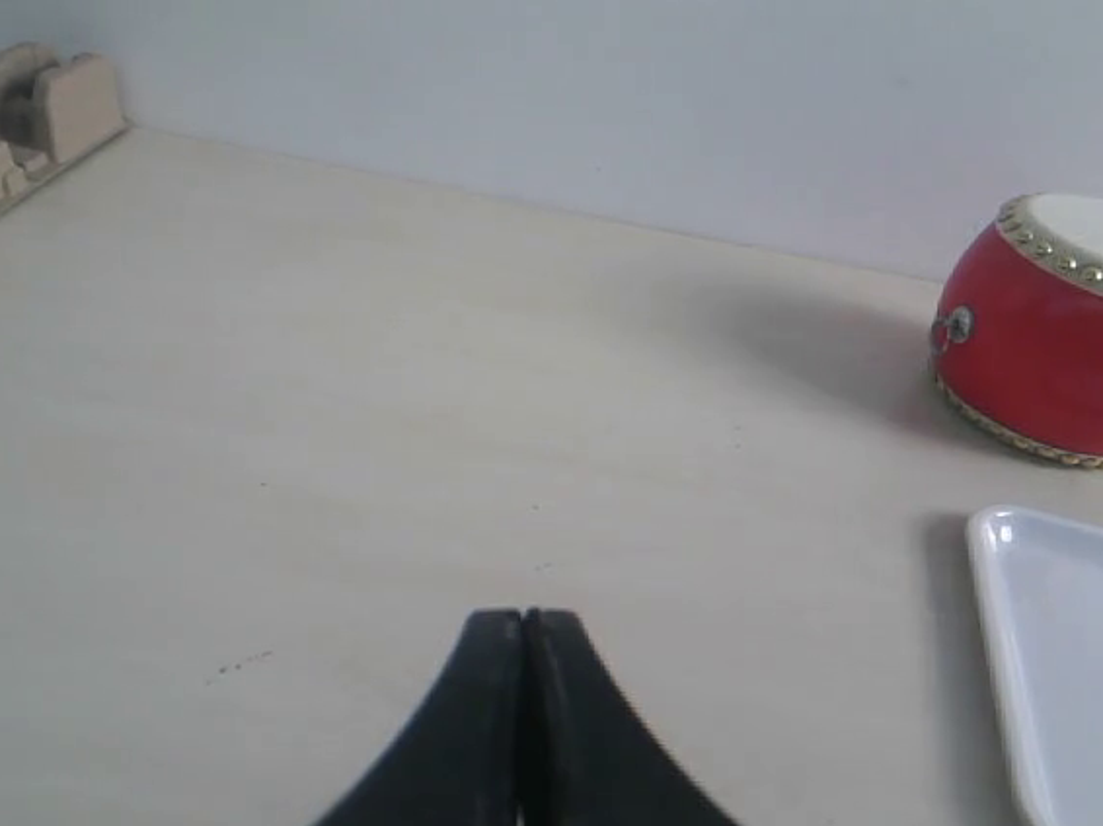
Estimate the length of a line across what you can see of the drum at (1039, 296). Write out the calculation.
Actual size ≈ 13.6 cm
Edges: (1039, 195), (1039, 454)
Size in pixels = 454 - 195 = 259 px
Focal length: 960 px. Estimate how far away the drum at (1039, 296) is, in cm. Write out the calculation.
Distance = focal length × actual size / size in pixels = 960 × 13.6 / 259 = 50.4 cm
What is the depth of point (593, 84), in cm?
62.6
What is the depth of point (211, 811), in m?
0.280
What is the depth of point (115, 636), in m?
0.326
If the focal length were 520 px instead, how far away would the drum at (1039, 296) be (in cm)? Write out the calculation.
Distance = focal length × actual size / size in pixels = 520 × 13.6 / 259 = 27.3 cm
